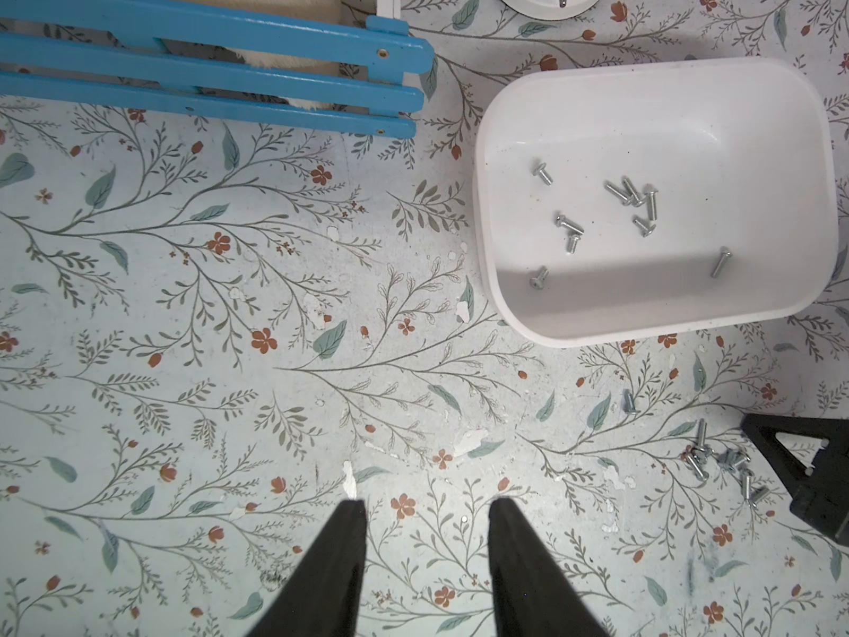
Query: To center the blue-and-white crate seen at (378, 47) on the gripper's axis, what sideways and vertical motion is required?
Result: 1.2 inches left and 4.8 inches up
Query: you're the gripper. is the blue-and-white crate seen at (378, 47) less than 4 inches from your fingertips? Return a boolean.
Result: false
